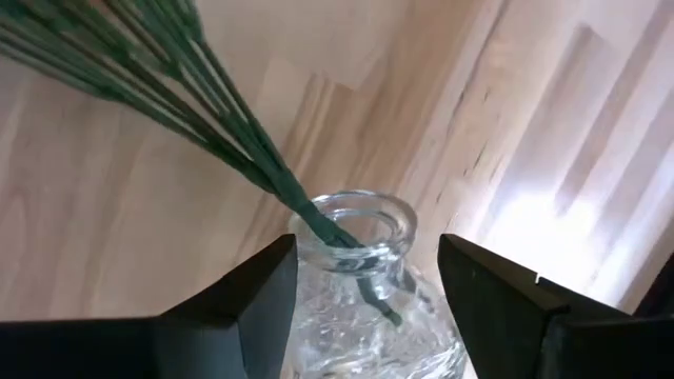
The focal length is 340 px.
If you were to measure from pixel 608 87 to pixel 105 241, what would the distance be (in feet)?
0.857

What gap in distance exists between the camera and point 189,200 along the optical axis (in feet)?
0.462

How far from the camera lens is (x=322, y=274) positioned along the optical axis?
0.160m

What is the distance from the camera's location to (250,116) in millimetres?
137

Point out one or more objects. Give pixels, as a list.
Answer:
- clear glass vase [353, 305]

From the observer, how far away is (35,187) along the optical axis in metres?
0.123

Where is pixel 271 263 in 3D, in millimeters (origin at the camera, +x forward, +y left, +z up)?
(80, 17, -17)

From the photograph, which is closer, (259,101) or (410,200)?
(259,101)

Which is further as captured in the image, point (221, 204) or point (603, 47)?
point (603, 47)

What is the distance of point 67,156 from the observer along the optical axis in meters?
0.123

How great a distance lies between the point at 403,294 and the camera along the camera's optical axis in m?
0.179

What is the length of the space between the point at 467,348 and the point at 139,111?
13.4 cm

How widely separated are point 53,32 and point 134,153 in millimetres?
45

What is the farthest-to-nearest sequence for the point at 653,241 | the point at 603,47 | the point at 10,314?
the point at 653,241 > the point at 603,47 > the point at 10,314

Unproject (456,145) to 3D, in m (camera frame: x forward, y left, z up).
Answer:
(0.172, -0.057, 0.022)

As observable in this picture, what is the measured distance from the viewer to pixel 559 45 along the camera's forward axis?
17.1 cm

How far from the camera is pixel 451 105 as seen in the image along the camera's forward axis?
0.164 meters

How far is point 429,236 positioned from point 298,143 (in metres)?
0.088
